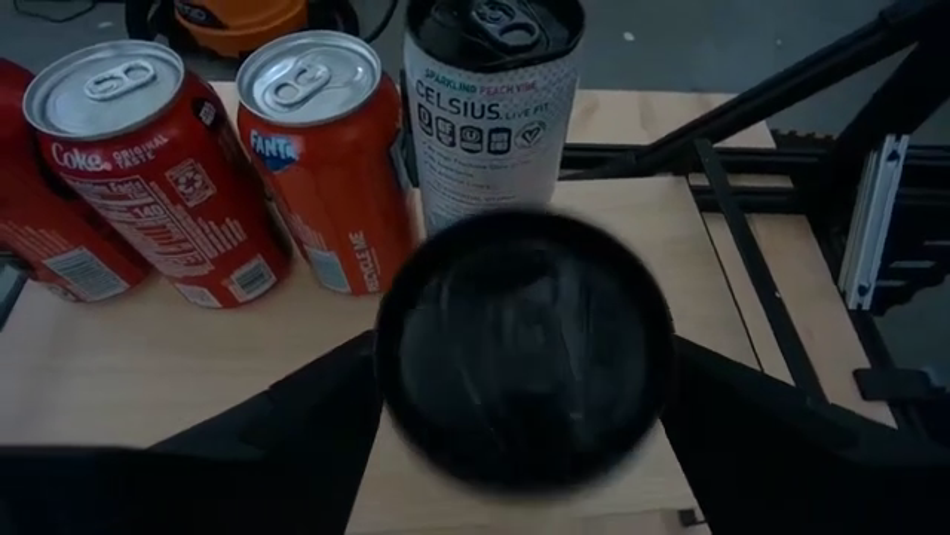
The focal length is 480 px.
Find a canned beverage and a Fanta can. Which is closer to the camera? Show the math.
Canned beverage: at (520, 342), depth ≈ 8.9 cm
Fanta can: at (334, 149), depth ≈ 17.7 cm
Comparison: 8.9 < 17.7
Closer: canned beverage
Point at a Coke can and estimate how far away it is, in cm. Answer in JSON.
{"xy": [135, 165], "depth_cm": 17.2}
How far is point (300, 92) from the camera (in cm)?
17.6
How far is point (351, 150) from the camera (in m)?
0.180
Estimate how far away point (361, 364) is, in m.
0.088
